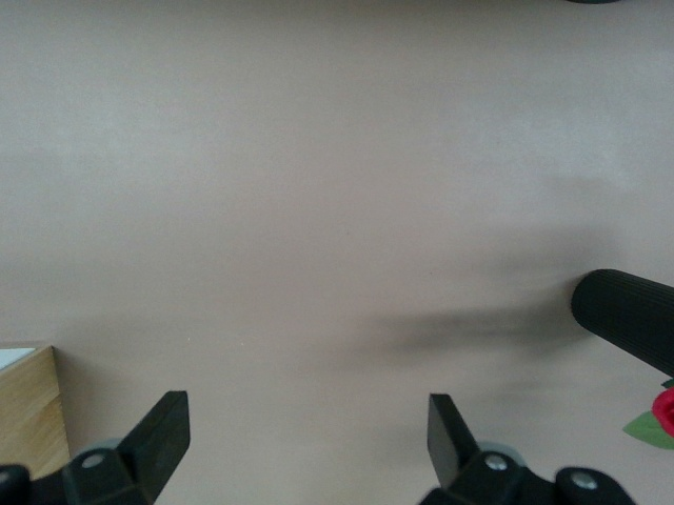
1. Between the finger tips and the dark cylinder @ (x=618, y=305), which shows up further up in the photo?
The dark cylinder @ (x=618, y=305).
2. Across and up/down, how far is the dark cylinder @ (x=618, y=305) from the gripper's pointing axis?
Right by 331 mm; down by 33 mm.
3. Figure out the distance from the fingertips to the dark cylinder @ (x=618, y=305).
About 441 mm.
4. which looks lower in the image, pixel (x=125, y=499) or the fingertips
Pixel (x=125, y=499).
